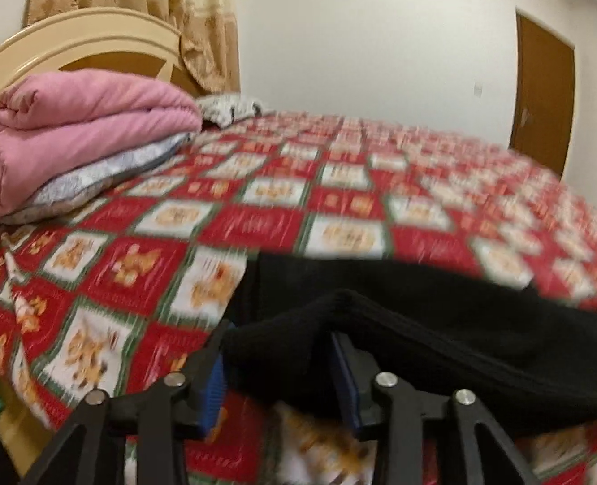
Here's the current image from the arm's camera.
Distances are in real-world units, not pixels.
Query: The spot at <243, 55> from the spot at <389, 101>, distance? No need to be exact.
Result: The spot at <243, 55> and the spot at <389, 101> are 127 cm apart.
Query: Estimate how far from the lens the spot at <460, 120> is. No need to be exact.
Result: From the viewpoint of this photo, the spot at <460, 120> is 195 cm away.
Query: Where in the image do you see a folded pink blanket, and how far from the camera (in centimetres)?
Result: <75, 144>, 30 cm
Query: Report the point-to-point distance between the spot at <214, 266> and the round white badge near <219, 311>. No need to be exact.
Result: I can't see the round white badge here.
